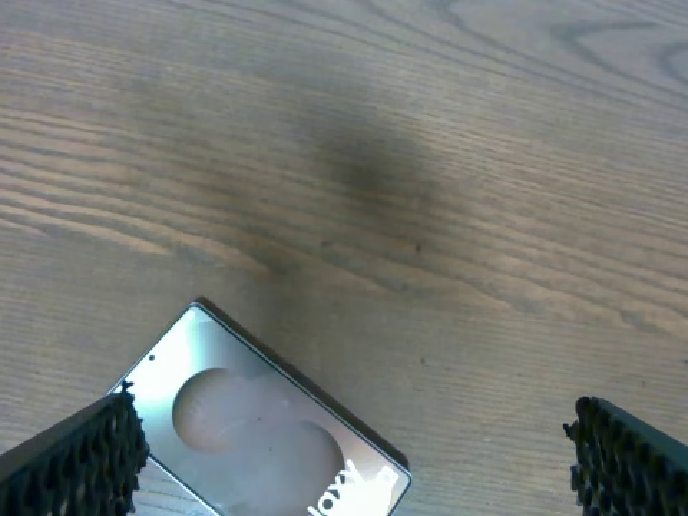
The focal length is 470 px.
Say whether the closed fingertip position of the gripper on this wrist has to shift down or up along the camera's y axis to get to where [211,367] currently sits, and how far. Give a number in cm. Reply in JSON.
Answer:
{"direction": "down", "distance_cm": 2.8}

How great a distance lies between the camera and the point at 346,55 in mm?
356

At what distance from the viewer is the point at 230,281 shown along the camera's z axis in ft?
0.958

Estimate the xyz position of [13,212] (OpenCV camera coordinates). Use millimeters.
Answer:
(-200, -27, 293)

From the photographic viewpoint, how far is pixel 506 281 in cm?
31.0

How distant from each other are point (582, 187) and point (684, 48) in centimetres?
19.6

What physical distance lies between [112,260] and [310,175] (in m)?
0.134

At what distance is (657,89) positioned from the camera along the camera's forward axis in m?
0.380

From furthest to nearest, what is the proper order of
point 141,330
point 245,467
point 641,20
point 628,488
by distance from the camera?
point 641,20
point 141,330
point 245,467
point 628,488

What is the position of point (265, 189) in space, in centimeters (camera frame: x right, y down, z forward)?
(-5.1, -4.5, 31.4)

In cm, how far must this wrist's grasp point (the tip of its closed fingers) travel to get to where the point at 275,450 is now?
18.3

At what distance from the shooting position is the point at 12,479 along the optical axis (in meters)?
0.066

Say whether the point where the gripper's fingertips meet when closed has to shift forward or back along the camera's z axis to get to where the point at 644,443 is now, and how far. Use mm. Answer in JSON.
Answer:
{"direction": "back", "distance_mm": 21}

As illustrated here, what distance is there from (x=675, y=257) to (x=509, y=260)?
0.437 feet

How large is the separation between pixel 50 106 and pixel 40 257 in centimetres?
10.6

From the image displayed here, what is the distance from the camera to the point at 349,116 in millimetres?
339

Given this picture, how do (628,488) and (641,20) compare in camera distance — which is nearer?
(628,488)

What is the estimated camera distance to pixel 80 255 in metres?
0.288

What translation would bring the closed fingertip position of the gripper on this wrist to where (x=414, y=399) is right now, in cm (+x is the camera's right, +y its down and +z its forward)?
(3.9, 5.2, 18.5)

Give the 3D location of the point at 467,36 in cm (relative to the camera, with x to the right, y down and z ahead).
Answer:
(10.2, -18.2, 37.6)

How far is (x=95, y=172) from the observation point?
306 millimetres

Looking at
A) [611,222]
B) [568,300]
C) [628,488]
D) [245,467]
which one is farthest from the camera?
[611,222]

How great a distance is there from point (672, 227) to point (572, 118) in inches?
4.47

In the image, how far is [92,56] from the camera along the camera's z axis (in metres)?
0.334

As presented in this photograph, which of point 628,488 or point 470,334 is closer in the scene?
point 628,488

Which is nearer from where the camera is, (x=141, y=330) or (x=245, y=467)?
(x=245, y=467)

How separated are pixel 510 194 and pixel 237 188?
0.193 metres
